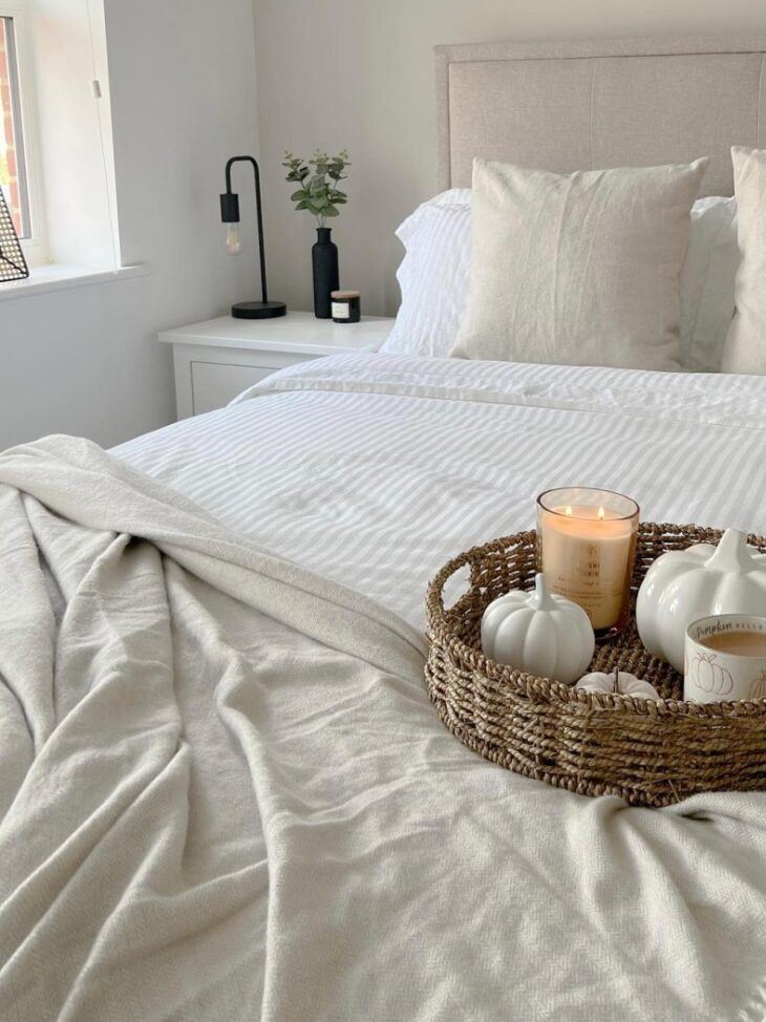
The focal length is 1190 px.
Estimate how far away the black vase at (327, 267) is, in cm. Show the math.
Opposite edges: (324, 226), (327, 319)
Physical size ≈ 24.8 cm
Size in pixels = √((327 − 324)² + (319 − 226)²) = 93 px
Depth = focal length × physical size ÷ size in pixels = 1190 × 24.8 ÷ 93 = 317.3 cm
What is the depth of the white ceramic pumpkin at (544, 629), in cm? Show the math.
Opposite edges: (480, 631), (594, 631)
Physical size ≈ 9.6 cm
Size in pixels = 594 − 480 = 114 px
Depth = focal length × physical size ÷ size in pixels = 1190 × 9.6 ÷ 114 = 100.2 cm
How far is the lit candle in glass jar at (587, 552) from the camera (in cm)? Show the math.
Opposite edges: (599, 488), (600, 637)
Physical size ≈ 14.3 cm
Size in pixels = √((600 − 599)² + (637 − 488)²) = 149 px
Depth = focal length × physical size ÷ size in pixels = 1190 × 14.3 ÷ 149 = 114.2 cm
